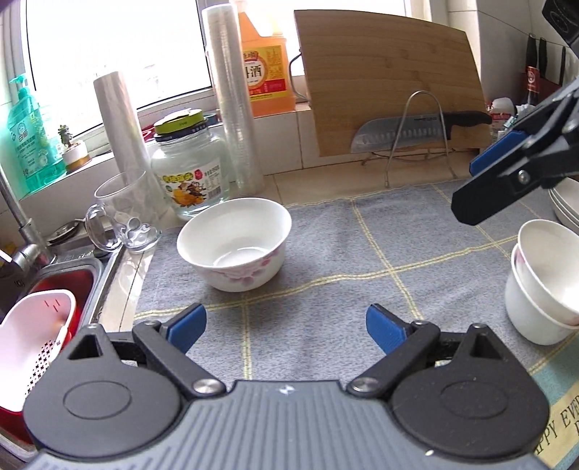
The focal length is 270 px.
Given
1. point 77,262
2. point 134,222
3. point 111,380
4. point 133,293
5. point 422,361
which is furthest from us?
point 77,262

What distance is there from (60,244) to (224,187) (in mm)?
349

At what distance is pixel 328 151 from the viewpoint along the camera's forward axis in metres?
0.368

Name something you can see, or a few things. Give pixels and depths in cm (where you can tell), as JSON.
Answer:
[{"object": "glass jar", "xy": [186, 169]}, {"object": "floral bowl", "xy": [235, 244], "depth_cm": 29.9}, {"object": "grey cloth", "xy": [325, 253], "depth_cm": 28.2}]

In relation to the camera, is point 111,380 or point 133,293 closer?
point 111,380

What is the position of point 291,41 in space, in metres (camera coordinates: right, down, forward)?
(0.007, -0.337, 0.359)

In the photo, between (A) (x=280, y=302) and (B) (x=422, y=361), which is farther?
(A) (x=280, y=302)

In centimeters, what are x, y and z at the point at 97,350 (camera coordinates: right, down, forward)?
(-6.8, 3.9, 7.4)

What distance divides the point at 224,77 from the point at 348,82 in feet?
0.588

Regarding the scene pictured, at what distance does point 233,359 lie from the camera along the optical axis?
0.197 m

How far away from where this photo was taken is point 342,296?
0.775 feet

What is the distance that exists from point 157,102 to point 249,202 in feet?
1.268

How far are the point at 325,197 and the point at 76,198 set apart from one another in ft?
1.590

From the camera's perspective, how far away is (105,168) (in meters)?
0.404

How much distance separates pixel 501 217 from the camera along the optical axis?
296mm

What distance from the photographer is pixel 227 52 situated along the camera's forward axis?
0.954 ft

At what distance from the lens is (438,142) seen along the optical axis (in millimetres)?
373

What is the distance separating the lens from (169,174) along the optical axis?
32.7cm
